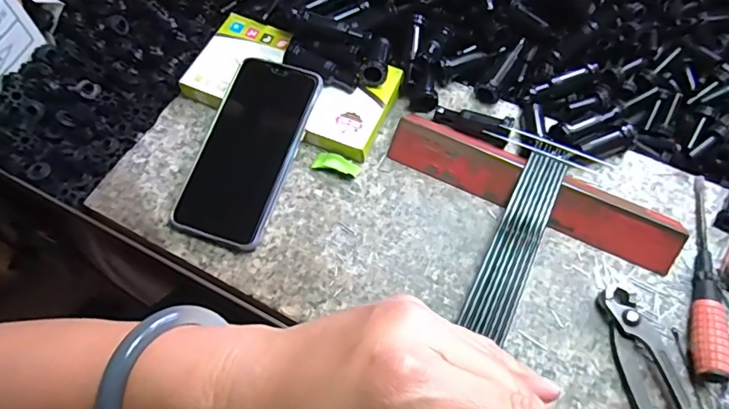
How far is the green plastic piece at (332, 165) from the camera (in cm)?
43.3
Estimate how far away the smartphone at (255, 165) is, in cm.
42.3
